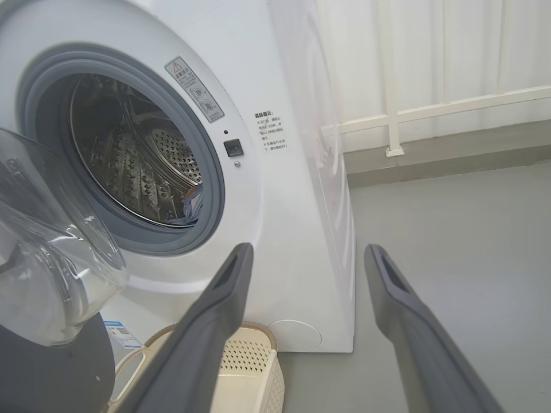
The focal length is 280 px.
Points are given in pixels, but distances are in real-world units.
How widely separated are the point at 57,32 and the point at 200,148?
0.704ft

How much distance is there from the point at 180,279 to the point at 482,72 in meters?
1.257

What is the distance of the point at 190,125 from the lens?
384 millimetres

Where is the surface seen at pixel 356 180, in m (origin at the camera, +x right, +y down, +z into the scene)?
(0.341, -0.110, 1.177)

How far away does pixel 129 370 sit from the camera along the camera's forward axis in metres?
0.509

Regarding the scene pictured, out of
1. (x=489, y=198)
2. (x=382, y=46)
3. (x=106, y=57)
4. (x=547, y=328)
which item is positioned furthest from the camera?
(x=382, y=46)

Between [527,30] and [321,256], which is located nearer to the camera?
[321,256]

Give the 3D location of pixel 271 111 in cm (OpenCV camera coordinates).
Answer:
(-0.4, -10.8, 33.2)

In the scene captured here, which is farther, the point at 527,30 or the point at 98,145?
the point at 527,30

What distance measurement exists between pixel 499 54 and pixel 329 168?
3.234 feet

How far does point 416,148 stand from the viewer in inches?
46.92

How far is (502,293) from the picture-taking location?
564mm

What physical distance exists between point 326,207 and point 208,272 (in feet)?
0.842

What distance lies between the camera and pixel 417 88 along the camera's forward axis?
111.6 cm

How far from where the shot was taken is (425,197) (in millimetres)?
994

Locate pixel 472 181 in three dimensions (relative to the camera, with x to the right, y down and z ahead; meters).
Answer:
(0.728, -0.095, 0.985)

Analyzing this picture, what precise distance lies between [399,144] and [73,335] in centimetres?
121.5

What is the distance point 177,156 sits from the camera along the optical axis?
825mm

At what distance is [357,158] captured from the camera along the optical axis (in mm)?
1271

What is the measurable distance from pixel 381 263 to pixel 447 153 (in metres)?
1.199

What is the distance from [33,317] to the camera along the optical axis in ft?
0.921

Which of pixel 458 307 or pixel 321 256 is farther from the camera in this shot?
pixel 458 307

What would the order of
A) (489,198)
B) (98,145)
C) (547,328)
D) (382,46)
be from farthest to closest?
1. (382,46)
2. (489,198)
3. (98,145)
4. (547,328)
